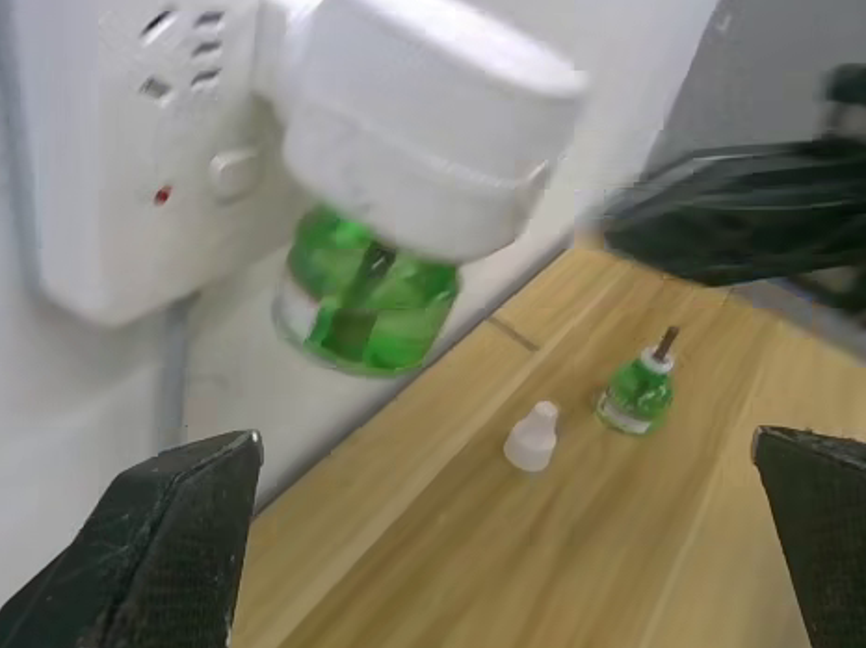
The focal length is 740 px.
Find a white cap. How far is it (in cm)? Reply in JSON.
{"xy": [532, 442], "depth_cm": 41.9}
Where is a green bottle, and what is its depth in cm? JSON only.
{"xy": [634, 401], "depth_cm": 46.5}
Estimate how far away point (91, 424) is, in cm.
22.4
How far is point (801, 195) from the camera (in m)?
0.143
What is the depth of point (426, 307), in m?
0.160
